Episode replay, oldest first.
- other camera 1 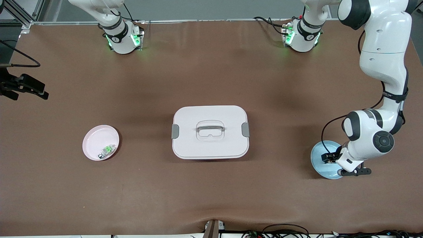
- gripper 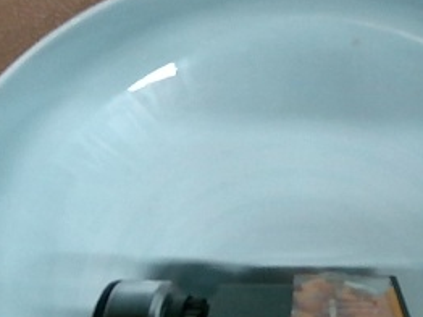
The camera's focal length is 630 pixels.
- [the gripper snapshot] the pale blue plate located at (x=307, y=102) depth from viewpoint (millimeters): 143
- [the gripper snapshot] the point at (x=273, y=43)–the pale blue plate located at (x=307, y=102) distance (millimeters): 16
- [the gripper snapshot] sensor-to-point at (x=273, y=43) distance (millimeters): 140
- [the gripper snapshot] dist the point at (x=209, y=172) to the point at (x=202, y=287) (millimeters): 29
